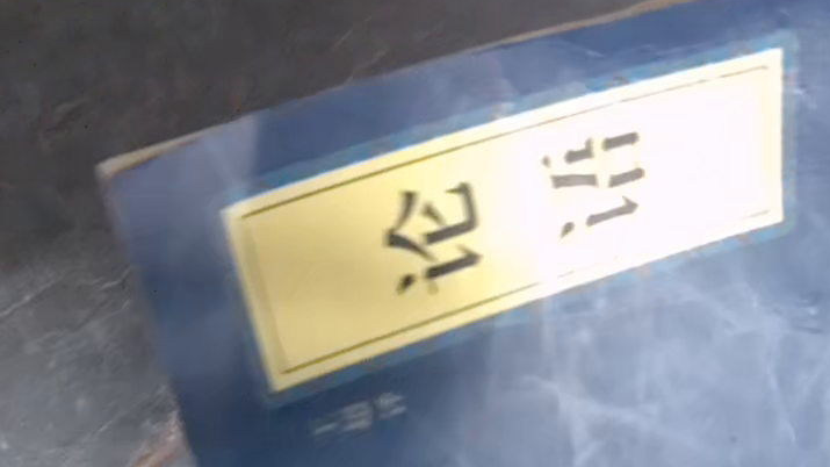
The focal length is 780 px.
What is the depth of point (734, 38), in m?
0.119
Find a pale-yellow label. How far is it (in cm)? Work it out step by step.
Pixel: (426, 239)
Opposite edges: (245, 301), (782, 121)
Size in pixels = sqrt((782 - 245)^2 + (301 - 121)^2) = 566 px
Physical size ≈ 8.7 cm
Depth = focal length * physical size / size in pixels = 780 * 8.7 / 566 = 12.0 cm
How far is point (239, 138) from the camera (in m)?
0.104
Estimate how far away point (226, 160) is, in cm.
10.4
